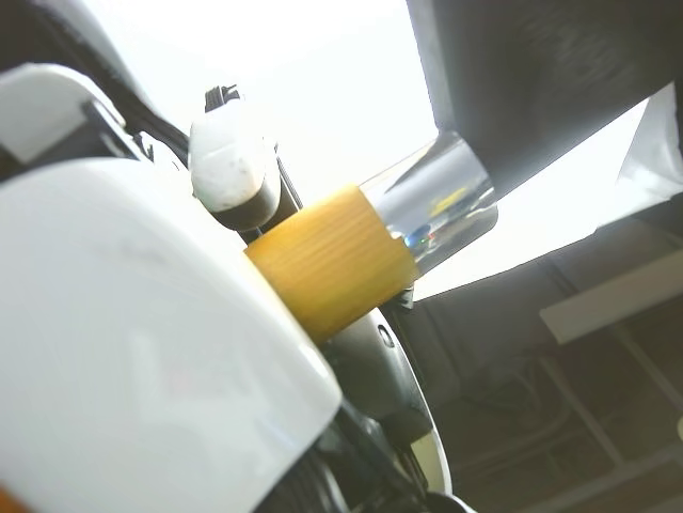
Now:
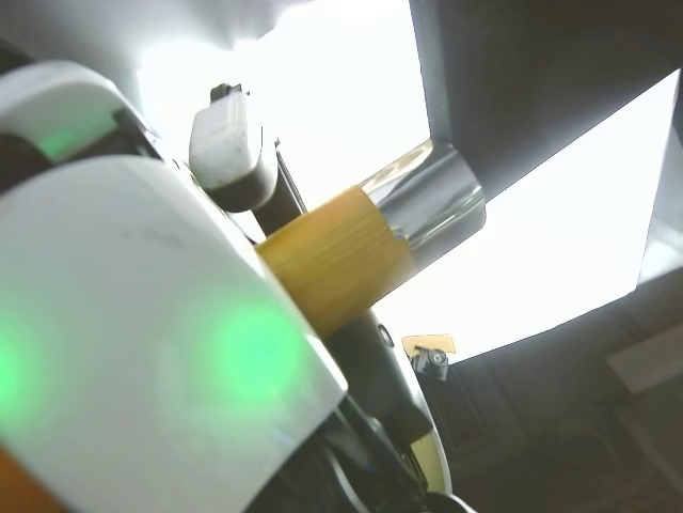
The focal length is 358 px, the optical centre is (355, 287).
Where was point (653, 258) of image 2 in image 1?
[618, 197]
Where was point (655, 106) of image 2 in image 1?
out of view
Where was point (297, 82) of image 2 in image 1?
out of view
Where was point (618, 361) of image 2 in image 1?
[548, 314]
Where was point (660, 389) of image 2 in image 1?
[579, 339]
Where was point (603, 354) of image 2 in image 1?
[536, 307]
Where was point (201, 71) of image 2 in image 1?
out of view
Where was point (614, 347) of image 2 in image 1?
[546, 301]
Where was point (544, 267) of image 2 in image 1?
[513, 197]
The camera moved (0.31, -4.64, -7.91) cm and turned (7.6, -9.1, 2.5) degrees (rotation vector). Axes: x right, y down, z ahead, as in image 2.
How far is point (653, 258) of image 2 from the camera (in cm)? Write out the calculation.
In image 1: (618, 197)
Lens distortion: too large to triangulate
Depth by eye ≈ 58.8 cm
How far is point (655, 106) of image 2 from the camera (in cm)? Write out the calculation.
In image 1: out of view, so can't triangulate
Depth by eye ≈ 39.4 cm
